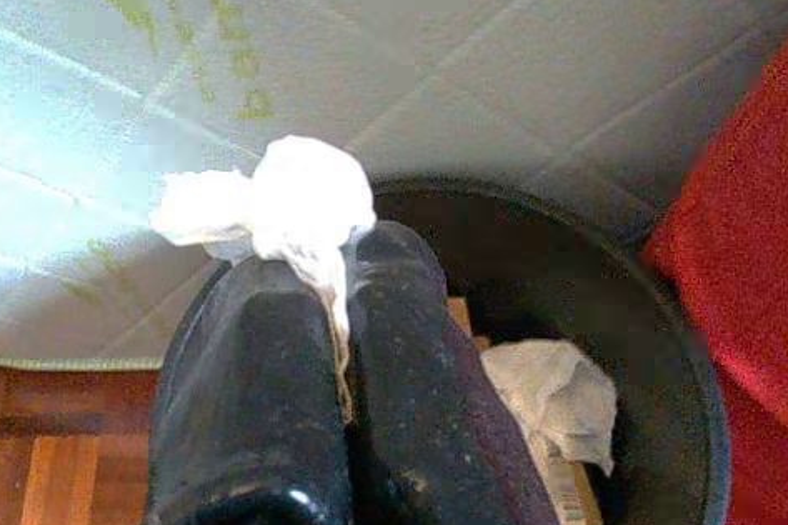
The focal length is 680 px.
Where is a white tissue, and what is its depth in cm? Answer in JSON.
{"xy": [553, 390], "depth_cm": 45.3}
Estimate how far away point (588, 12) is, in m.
0.304
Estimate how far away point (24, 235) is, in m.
0.474
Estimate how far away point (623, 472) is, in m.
0.418
